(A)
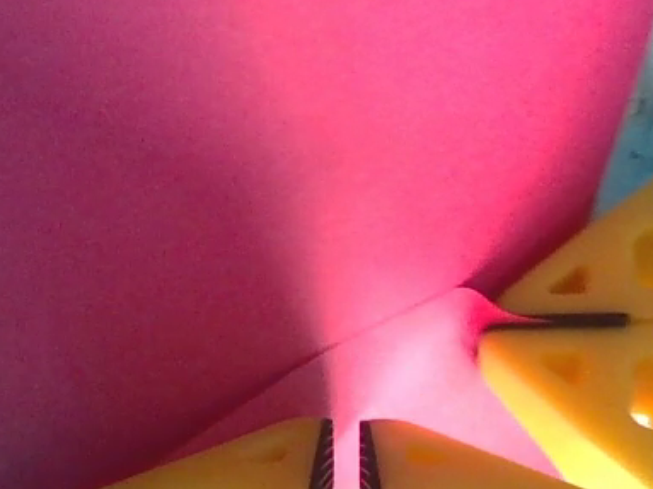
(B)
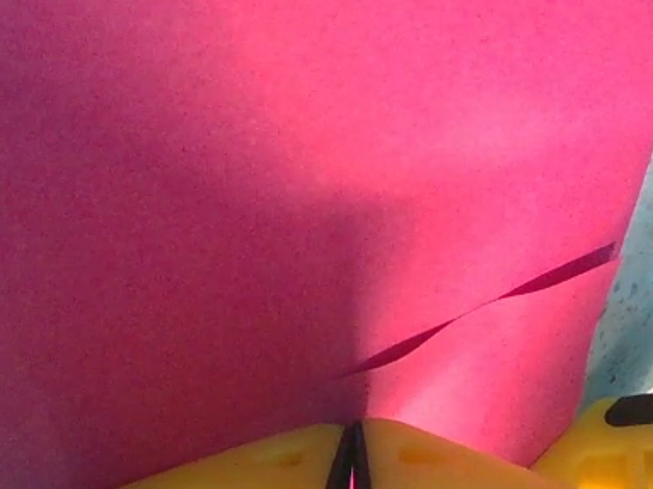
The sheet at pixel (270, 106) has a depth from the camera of 61 millimetres.
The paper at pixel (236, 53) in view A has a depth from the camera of 62 millimetres.
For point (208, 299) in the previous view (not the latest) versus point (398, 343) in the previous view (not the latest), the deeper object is point (398, 343) in the previous view (not the latest).
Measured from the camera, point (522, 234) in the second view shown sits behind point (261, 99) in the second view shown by 35 millimetres.
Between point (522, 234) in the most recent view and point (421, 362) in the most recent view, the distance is 23 millimetres.
